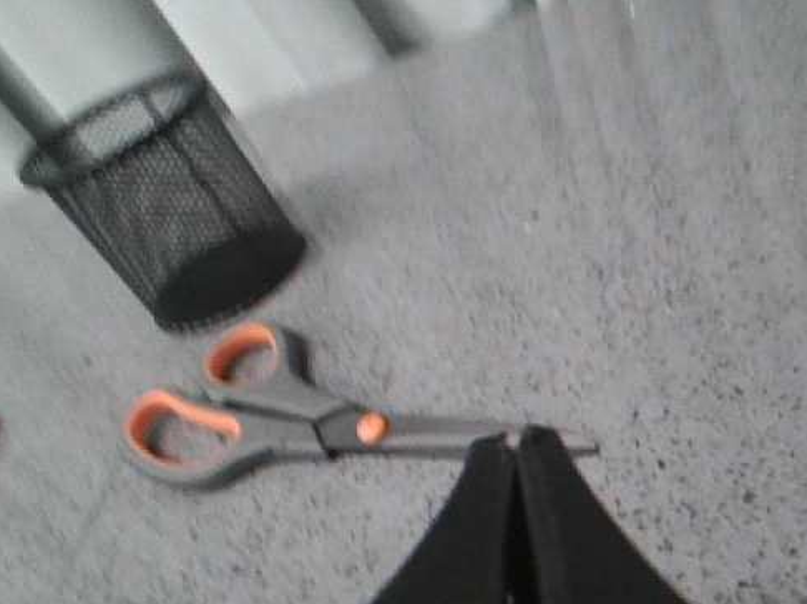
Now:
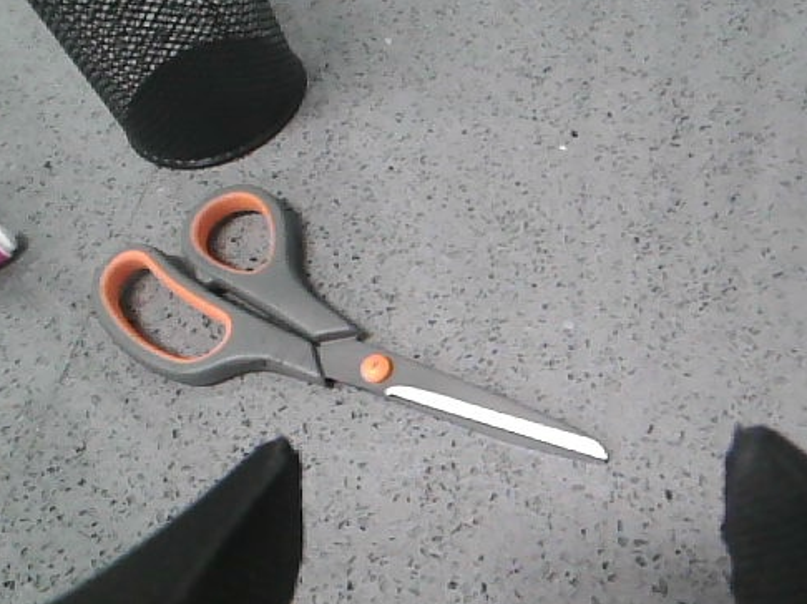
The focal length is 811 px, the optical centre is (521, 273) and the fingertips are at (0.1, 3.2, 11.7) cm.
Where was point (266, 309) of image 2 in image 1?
[270, 407]
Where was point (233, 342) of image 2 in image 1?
[242, 442]
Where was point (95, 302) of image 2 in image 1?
[122, 446]
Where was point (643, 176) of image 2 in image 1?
[599, 228]
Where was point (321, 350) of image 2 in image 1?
[322, 427]
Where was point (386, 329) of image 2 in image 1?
[382, 400]
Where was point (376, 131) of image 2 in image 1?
[365, 260]
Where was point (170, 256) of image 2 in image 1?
[187, 392]
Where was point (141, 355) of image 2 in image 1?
[161, 474]
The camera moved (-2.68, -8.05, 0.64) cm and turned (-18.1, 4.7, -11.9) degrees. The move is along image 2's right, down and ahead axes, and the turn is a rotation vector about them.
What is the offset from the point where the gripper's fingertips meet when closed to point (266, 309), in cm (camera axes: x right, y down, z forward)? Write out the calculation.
Match in image 1: (270, 407)
Lens distortion: small
Without the rotation = (270, 407) rotated by (18.1, -4.7, 11.9) degrees = (196, 86)
Disparity in y = 86 − 309 = -223 px
Pixels from centre = 86 − 273 = -187 px
Depth = (focal length × move down − pixels from centre × move ahead) ÷ disparity = (811 × (-8.05) − (-187) × 0.64) ÷ (-223) = (-6528.55 − (-119.68)) ÷ (-223) = -6408.87 ÷ (-223) = 28.7 cm
Right of the camera = (x − centre x) × depth ÷ focal length = (266 − 521) × 28.7 ÷ 811 = -9.0 cm
Down from the camera = (y − centre y) × depth ÷ focal length = (309 − 273) × 28.7 ÷ 811 = 1.3 cm
Offset = (right, down, depth) − fingertips = (-9.0, 1.3, 28.7) − (0.1, 3.2, 11.7) = (-9.1, -1.9, 17.0) cm
Between the fingers? no
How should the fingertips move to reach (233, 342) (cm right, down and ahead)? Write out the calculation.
Match in image 1: (242, 442)
Lens distortion: small
Without the rotation = (242, 442) rotated by (18.1, -4.7, 11.9) degrees = (164, 116)
Disparity in y = 116 − 342 = -226 px
Pixels from centre = 116 − 273 = -157 px
Depth = (focal length × move down − pixels from centre × move ahead) ÷ disparity = (811 × (-8.05) − (-157) × 0.64) ÷ (-226) = (-6528.55 − (-100.48)) ÷ (-226) = -6428.07 ÷ (-226) = 28.4 cm
Right of the camera = (x − centre x) × depth ÷ focal length = (233 − 521) × 28.4 ÷ 811 = -10.1 cm
Down from the camera = (y − centre y) × depth ÷ focal length = (342 − 273) × 28.4 ÷ 811 = 2.4 cm
Offset = (right, down, depth) − fingertips = (-10.1, 2.4, 28.4) − (0.1, 3.2, 11.7) = (-10.2, -0.8, 16.7) cm
Between the fingers? no
